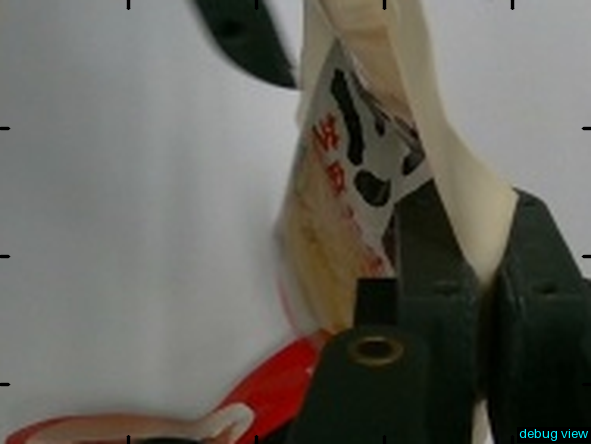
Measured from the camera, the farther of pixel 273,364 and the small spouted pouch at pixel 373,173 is pixel 273,364.
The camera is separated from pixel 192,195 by 27.0 centimeters.
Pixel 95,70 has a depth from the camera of 27.6 centimeters.
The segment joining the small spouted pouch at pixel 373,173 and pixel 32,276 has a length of 18.0 centimeters.
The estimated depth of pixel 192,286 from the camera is 26.4 centimeters.
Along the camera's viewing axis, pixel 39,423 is 24.4 centimeters out.
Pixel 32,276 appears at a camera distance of 26.1 centimeters.
